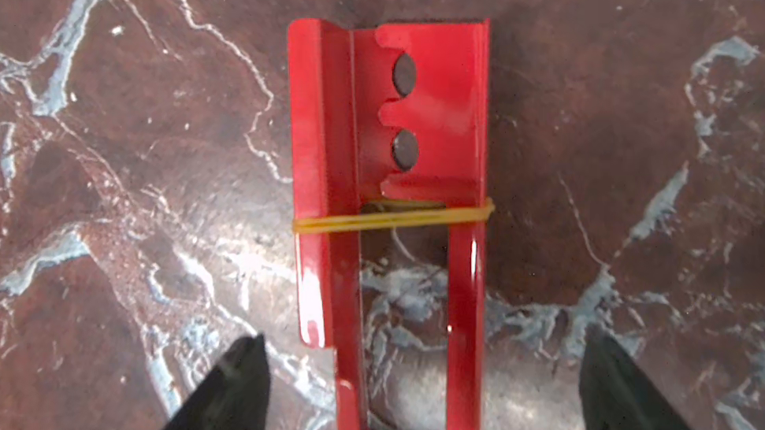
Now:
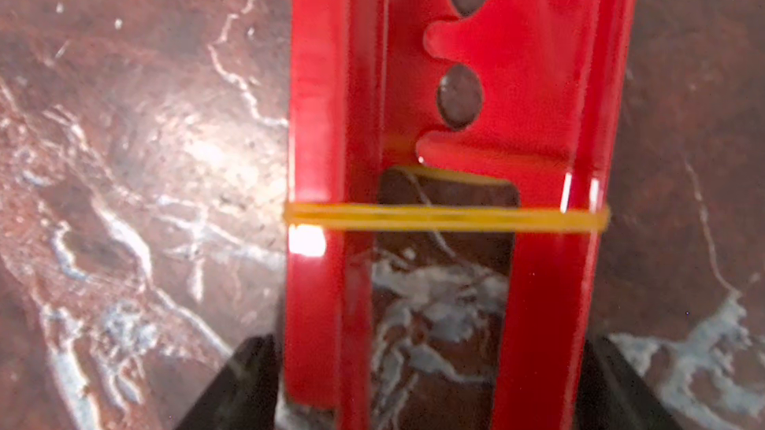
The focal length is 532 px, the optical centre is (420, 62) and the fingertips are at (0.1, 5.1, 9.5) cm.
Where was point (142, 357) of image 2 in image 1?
[210, 356]
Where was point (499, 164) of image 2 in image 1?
[432, 191]
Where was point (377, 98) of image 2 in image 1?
[353, 156]
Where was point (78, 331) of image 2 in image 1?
[166, 341]
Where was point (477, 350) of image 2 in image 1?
[437, 326]
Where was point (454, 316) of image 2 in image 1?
[418, 303]
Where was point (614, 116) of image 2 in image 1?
[491, 148]
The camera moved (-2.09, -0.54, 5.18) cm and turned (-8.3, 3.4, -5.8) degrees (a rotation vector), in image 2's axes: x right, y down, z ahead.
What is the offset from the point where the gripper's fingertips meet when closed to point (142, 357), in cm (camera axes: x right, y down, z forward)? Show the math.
Same point in image 1: (210, 356)
Lens distortion: small
Without the rotation = (210, 356) rotated by (8.3, -3.4, 5.8) degrees = (163, 246)
Disparity in y = 246 - 357 = -111 px
Pixels from centre = 246 - 62 = 184 px
Depth = (focal length * move down - pixels from centre * move ahead) / disparity = (532 * (-0.54) - 184 * 5.18) / (-111) = (-287.28 - 953.12) / (-111) = -1240.4 / (-111) = 11.2 cm
Right of the camera: about -5.9 cm
Down from the camera: about 5.8 cm
From the fingertips = (right, down, depth) - fingertips = (-5.9, 5.8, 11.2) - (0.1, 5.1, 9.5) = (-6.0, 0.7, 1.7) cm
If I closed now, would that point be between the fingertips? no
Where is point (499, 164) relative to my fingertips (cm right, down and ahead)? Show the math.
Same point in image 1: (432, 191)
Lens distortion: small
Without the rotation = (432, 191) rotated by (8.3, -3.4, 5.8) degrees = (392, 111)
Disparity in x = 392 - 499 = -107 px
Pixels from centre = 392 - 420 = -28 px
Depth = (focal length * move right - pixels from centre * move ahead) / disparity = (532 * (-2.09) - (-28) * 5.18) / (-107) = (-1111.88 - (-145.04)) / (-107) = -966.84 / (-107) = 9.0 cm
Right of the camera = (x - centre x) * depth / focal length = (499 - 420) * 9.0 / 532 = 1.3 cm
Down from the camera = (y - centre y) * depth / focal length = (164 - 62) * 9.0 / 532 = 1.7 cm
From the fingertips = (right, down, depth) - fingertips = (1.3, 1.7, 9.0) - (0.1, 5.1, 9.5) = (1.2, -3.4, -0.5) cm
If I closed now, would that point be between the fingertips? no
